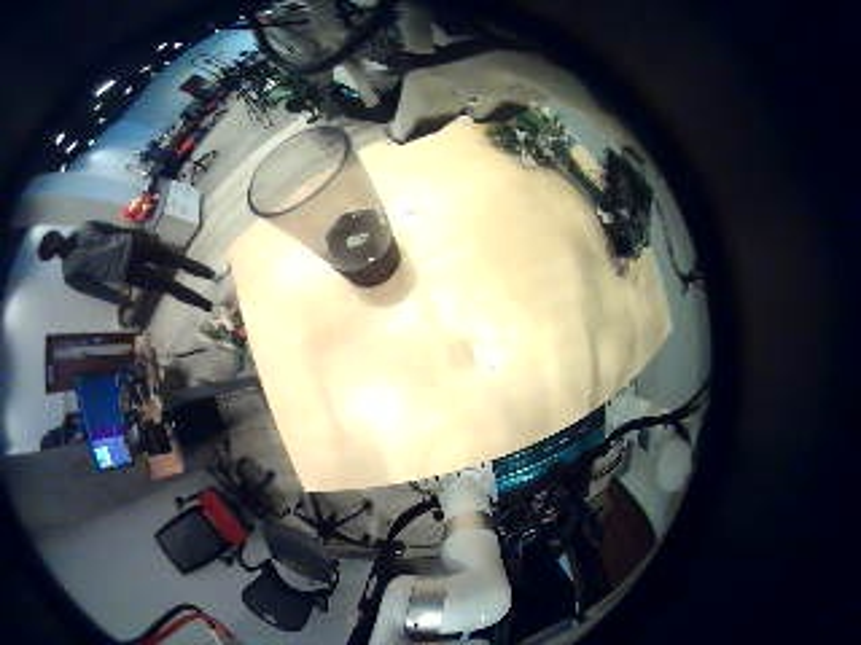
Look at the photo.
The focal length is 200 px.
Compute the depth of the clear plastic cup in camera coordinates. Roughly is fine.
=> roughly 22 cm
